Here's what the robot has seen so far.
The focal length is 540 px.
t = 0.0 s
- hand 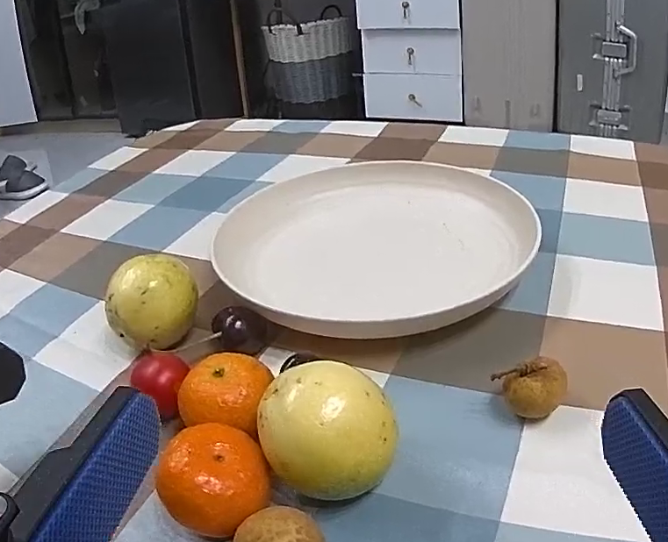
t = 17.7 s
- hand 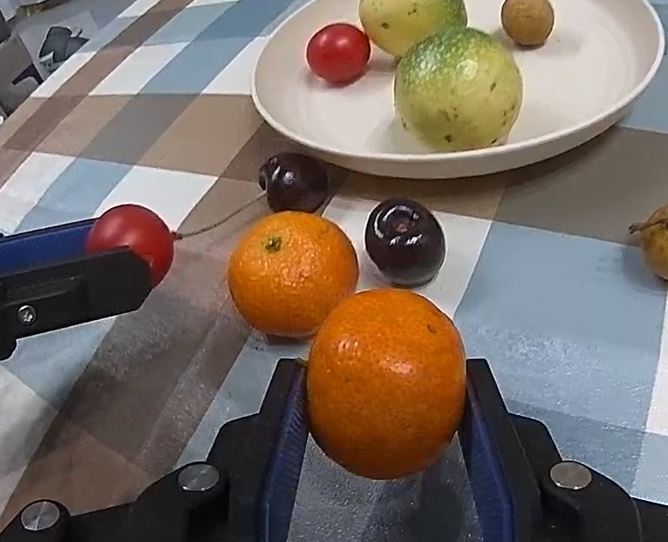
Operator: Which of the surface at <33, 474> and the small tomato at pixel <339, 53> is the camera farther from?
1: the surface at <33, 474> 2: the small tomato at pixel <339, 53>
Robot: 2: the small tomato at pixel <339, 53>
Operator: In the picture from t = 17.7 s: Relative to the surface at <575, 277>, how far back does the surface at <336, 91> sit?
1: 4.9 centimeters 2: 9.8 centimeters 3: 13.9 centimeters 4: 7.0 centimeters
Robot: 2: 9.8 centimeters
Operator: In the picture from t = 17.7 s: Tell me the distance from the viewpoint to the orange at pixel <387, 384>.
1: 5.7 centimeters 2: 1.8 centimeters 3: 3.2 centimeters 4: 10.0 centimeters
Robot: 4: 10.0 centimeters
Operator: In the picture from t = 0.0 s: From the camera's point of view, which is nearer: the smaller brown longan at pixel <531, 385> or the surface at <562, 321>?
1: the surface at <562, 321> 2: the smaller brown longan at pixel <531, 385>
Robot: 2: the smaller brown longan at pixel <531, 385>
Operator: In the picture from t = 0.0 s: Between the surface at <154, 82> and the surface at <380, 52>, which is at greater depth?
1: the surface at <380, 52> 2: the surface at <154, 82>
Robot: 2: the surface at <154, 82>
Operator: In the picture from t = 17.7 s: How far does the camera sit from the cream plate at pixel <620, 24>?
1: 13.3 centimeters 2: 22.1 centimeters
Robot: 2: 22.1 centimeters
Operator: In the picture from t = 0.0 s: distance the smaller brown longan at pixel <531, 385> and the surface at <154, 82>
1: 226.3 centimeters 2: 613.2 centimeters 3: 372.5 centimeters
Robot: 1: 226.3 centimeters
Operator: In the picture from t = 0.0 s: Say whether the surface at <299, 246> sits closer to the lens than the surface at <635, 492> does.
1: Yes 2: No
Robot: 2: No
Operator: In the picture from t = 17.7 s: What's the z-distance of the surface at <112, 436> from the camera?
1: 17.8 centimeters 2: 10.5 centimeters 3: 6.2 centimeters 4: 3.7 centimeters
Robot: 1: 17.8 centimeters
